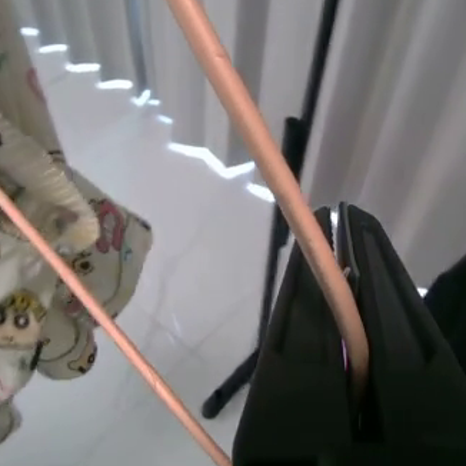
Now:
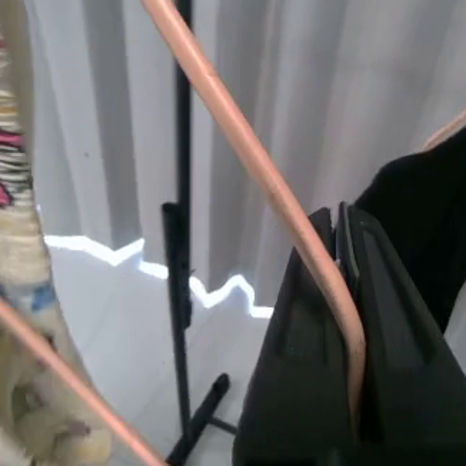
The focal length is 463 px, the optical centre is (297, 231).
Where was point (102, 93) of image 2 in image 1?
[235, 13]
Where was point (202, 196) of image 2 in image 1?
[313, 129]
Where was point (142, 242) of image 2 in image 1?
[246, 167]
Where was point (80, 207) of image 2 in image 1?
[196, 125]
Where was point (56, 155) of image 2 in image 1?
[182, 71]
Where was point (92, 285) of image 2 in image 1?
[196, 199]
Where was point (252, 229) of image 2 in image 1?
[355, 170]
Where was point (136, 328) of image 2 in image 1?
[230, 245]
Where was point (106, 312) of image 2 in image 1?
[205, 226]
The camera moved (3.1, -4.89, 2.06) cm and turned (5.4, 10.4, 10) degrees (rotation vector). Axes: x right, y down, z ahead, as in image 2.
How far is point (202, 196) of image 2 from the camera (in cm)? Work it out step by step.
Match in image 1: (313, 129)
Lens distortion: small
Without the rotation = (313, 129) rotated by (-5.4, -10.4, -10) degrees = (215, 179)
Shift in y = 179 - 196 = -17 px
Pixels from centre = 179 - 231 = -52 px
Depth = (focal length * move down - pixels from centre * move ahead) / shift = (463 * (-4.89) - (-52) * 2.06) / (-17) = (-2264.07 - (-107.12)) / (-17) = -2156.95 / (-17) = 126.9 cm
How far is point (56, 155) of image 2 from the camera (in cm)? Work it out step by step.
Match in image 1: (182, 71)
Lens distortion: small
Without the rotation = (182, 71) rotated by (-5.4, -10.4, -10) degrees = (68, 140)
Shift in y = 140 - 155 = -15 px
Pixels from centre = 140 - 231 = -91 px
Depth = (focal length * move down - pixels from centre * move ahead) / shift = (463 * (-4.89) - (-91) * 2.06) / (-15) = (-2264.07 - (-187.46)) / (-15) = -2076.61 / (-15) = 138.4 cm
